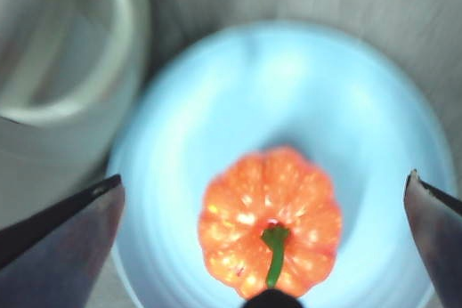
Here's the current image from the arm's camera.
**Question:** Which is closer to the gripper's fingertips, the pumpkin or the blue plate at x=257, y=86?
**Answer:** Pretty sure it's the pumpkin.

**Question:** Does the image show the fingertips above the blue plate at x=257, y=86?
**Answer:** No.

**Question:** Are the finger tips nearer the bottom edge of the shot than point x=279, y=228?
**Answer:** No.

